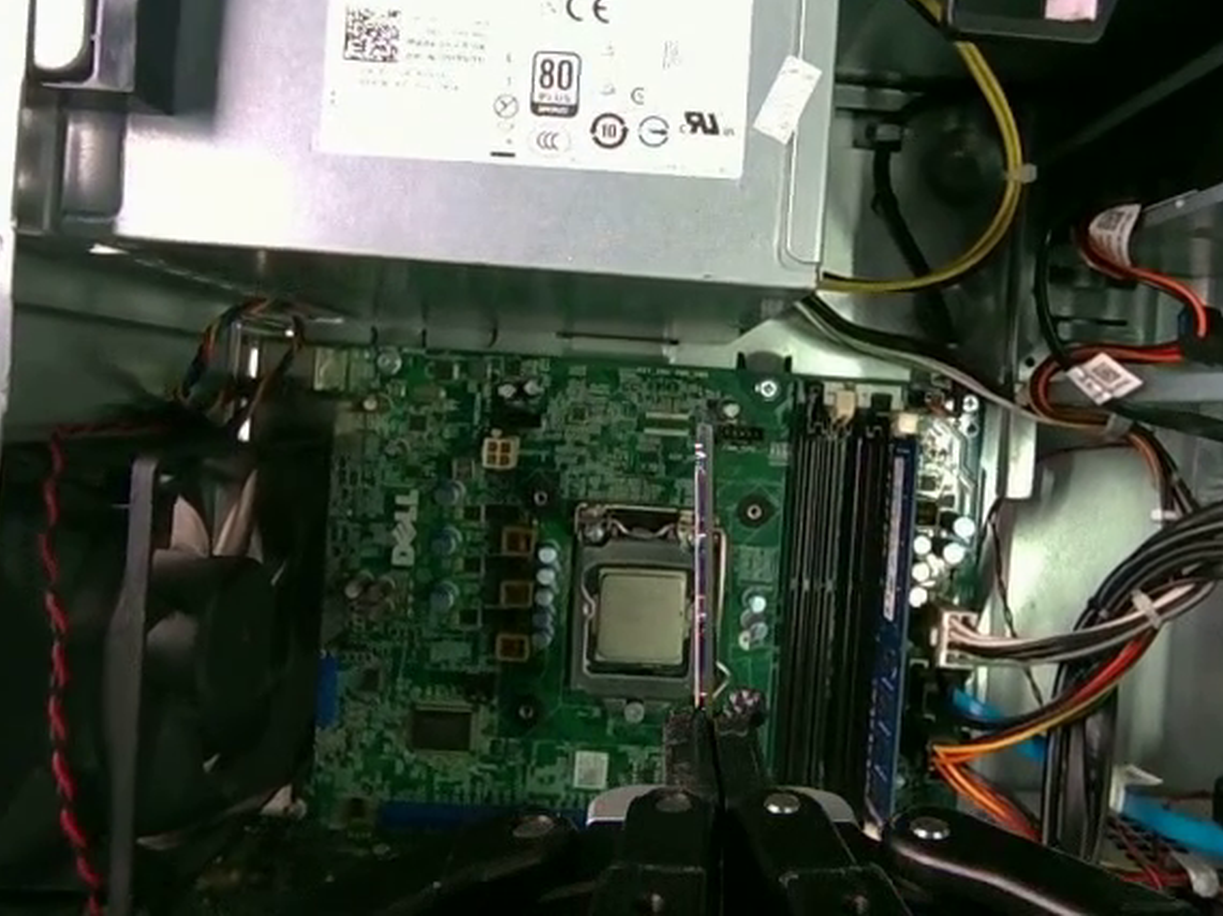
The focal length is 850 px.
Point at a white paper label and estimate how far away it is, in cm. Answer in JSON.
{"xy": [501, 48], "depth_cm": 15.5}
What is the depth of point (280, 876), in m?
0.25
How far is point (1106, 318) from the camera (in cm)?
30.8
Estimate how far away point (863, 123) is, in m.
0.31
